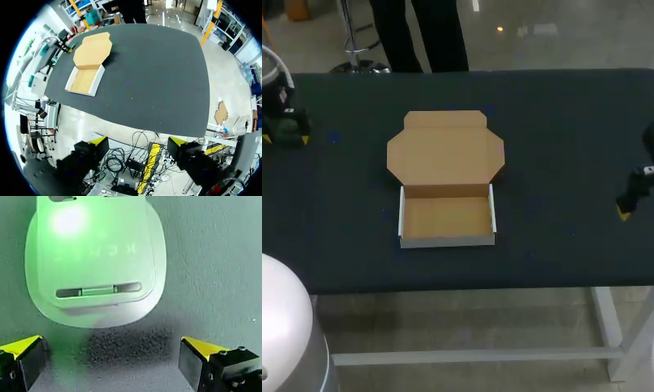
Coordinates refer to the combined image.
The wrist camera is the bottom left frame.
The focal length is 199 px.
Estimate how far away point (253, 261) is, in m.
0.12
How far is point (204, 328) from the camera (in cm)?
11.5
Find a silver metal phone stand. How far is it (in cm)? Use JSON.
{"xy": [93, 249], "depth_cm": 9.5}
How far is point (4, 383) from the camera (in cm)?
6.0
